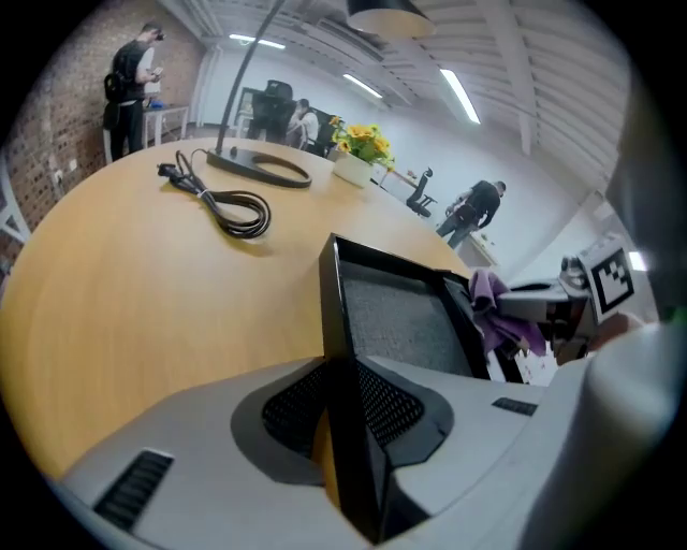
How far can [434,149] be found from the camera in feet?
9.380

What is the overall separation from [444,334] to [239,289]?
0.725ft

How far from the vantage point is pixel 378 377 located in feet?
0.254

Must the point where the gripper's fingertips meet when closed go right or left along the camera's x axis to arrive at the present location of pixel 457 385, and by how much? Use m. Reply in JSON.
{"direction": "right", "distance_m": 0.044}

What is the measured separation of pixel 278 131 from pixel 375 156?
166.1 centimetres

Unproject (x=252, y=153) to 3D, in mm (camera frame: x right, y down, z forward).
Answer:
(-190, -253, 271)

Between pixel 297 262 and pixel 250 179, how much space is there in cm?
19.2

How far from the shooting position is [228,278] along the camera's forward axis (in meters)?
0.115

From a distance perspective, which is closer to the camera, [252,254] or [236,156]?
[252,254]

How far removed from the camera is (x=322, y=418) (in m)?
0.096

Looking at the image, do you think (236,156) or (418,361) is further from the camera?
(236,156)

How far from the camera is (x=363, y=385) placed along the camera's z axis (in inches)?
3.53

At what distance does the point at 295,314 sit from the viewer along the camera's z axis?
125mm

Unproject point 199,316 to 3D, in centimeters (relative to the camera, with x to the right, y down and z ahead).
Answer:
(-9.8, 3.0, 8.8)

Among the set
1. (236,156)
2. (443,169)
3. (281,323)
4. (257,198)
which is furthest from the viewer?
(443,169)

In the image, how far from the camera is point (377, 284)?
17.5 cm

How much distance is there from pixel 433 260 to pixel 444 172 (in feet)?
12.451

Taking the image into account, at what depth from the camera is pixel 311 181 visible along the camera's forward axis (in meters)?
0.336

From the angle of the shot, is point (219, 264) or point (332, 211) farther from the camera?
point (332, 211)

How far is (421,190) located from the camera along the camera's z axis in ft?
9.721

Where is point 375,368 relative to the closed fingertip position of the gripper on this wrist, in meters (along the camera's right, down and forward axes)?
(0.010, 0.001, -0.026)

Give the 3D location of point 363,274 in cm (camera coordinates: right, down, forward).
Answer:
(2.2, 0.2, 17.4)

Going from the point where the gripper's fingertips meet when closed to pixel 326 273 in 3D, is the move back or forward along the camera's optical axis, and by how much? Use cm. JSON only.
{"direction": "forward", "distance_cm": 3.7}

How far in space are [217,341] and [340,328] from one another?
84mm

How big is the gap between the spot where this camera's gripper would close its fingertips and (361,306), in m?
0.046

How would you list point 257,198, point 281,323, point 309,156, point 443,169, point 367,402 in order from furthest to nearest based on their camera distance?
point 443,169 → point 309,156 → point 257,198 → point 281,323 → point 367,402

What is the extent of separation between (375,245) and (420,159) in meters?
4.256
